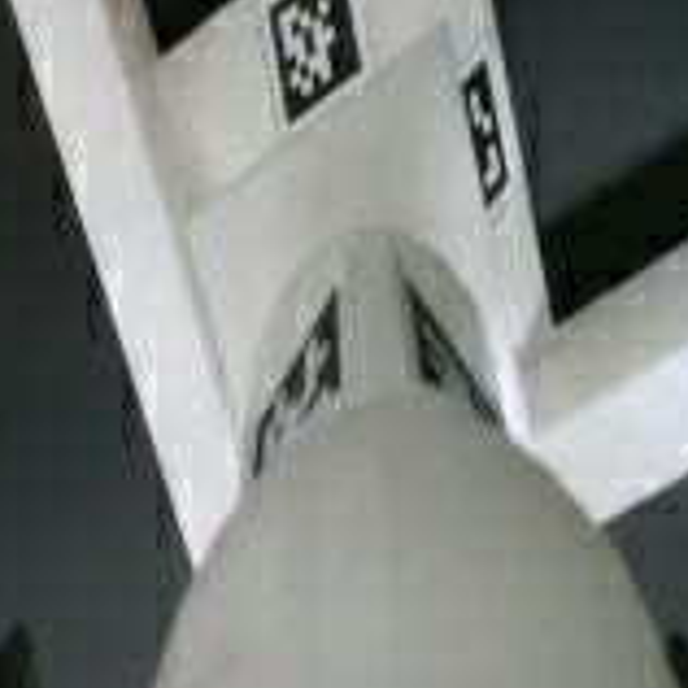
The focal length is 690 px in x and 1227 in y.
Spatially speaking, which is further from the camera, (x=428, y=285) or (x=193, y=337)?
(x=193, y=337)

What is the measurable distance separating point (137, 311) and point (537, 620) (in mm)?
128

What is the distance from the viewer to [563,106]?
7.56 inches

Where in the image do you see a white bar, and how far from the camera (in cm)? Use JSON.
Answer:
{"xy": [659, 311], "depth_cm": 18.8}

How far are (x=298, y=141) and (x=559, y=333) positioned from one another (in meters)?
0.10

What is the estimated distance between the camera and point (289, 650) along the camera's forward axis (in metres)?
0.06

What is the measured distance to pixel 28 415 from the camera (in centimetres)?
21.1

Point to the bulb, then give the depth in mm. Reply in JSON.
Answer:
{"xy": [376, 659], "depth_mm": 61}

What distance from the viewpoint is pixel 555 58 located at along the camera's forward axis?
189 mm

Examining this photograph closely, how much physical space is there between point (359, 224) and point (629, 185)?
0.10 m

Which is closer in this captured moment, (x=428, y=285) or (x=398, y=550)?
(x=398, y=550)

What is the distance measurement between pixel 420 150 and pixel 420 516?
71mm

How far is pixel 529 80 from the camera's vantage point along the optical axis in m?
0.19

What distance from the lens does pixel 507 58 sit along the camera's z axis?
189mm

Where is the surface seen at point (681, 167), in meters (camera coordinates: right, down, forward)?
(0.093, -0.027, 0.196)

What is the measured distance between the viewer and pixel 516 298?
0.616 feet

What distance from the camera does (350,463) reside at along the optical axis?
7.1cm

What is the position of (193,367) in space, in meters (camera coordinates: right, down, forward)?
(-0.038, 0.003, 0.174)

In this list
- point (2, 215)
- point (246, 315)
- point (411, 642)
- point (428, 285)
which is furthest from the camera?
point (2, 215)
